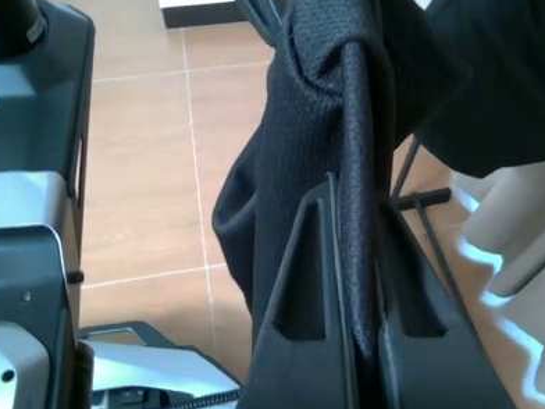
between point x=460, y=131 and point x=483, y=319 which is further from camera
point x=483, y=319
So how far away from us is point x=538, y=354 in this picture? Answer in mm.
1050
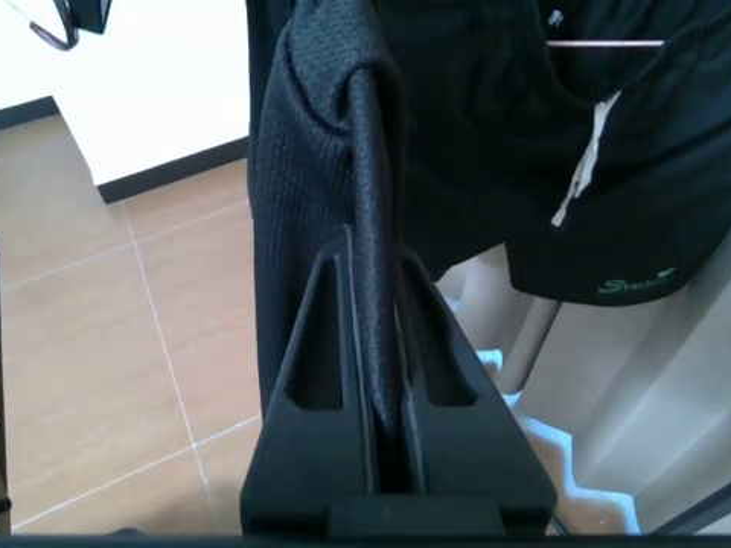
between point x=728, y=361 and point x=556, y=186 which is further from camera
point x=728, y=361
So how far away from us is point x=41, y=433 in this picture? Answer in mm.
1180
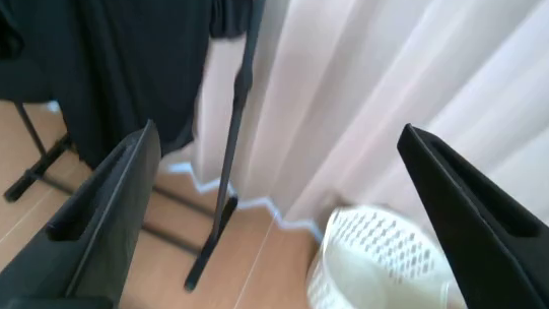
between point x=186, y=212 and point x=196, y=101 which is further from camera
point x=186, y=212
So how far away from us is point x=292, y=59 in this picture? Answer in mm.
803
